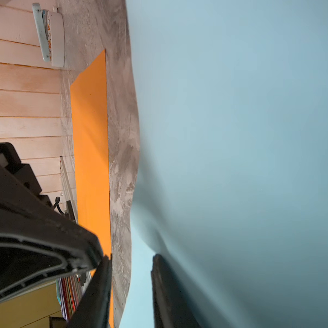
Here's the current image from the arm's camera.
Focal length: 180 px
Prompt: Kindly provide the distance between the pale case at (56, 37) and the spot at pixel (129, 143).
Options: 14.6 cm | 9.7 cm | 33.1 cm | 22.0 cm
Response: 33.1 cm

Prompt: How far from the camera would you say the spot at pixel (135, 278) is?
Options: 18.6 cm | 12.7 cm
Response: 12.7 cm

Prompt: Okay, the spot at pixel (11, 42) versus the pale case at (56, 37): which one's closer to the camera?
Options: the spot at pixel (11, 42) | the pale case at (56, 37)
Response: the pale case at (56, 37)

Prompt: distance from the spot at pixel (102, 33) to the spot at pixel (135, 278)?
Options: 18.5 cm | 30.7 cm
Response: 18.5 cm

